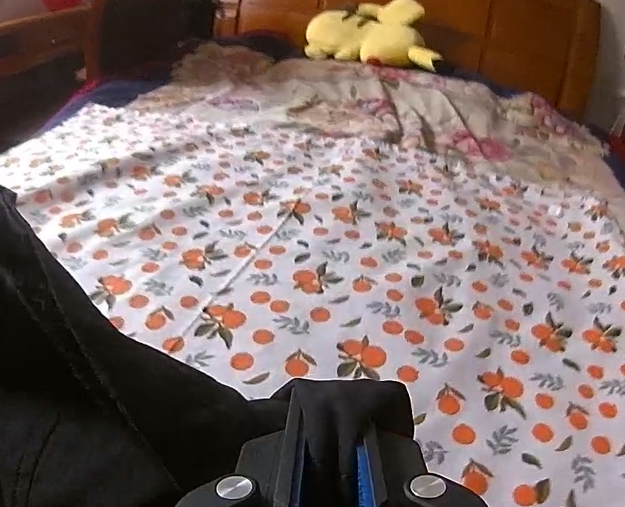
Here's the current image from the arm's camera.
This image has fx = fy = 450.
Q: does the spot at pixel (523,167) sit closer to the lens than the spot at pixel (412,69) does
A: Yes
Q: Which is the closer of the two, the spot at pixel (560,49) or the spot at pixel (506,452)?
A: spot at pixel (506,452)
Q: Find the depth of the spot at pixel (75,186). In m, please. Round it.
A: 0.6
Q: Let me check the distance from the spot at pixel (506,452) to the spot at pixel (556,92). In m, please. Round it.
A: 1.6
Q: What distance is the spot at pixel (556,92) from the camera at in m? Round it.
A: 1.4
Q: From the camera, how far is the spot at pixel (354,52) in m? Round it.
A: 1.4
